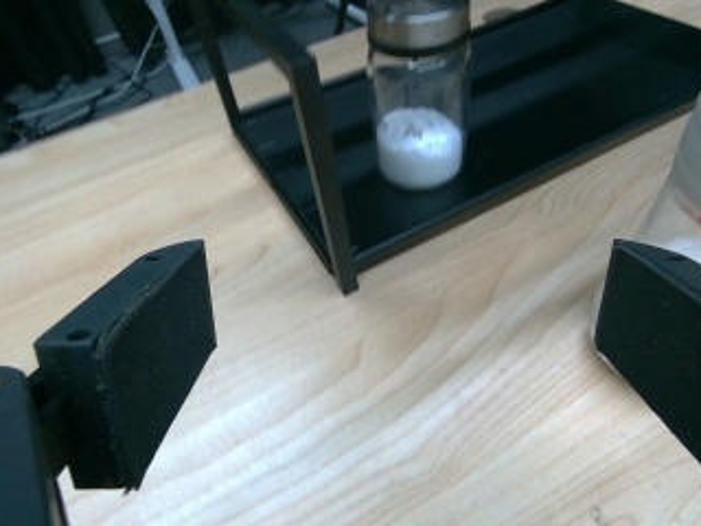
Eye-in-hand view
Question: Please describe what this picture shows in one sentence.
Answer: A gripper with two dark jaws is positioned above a light wooden tabletop, near a black rack holding a clear jar of white contents, with another translucent container partly visible at the right.

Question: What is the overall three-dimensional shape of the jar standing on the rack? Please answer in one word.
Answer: Cylindrical

Question: I want the one farther from the camera, the small jar @ (x=419, y=93) or pixel (x=53, y=246).
Answer: pixel (x=53, y=246)

Question: Which is the more distant of pixel (x=270, y=150) and pixel (x=42, y=150)?
Answer: pixel (x=42, y=150)

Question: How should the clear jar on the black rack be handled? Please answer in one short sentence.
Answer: Grip it gently but securely around its sides and keep it upright.

Question: How far does the camera sit from the rack shelf @ (x=515, y=132) (millimeters)?
Answer: 308

Question: Out of pixel (x=23, y=209) and pixel (x=476, y=235), which is closer in?
Answer: pixel (x=476, y=235)

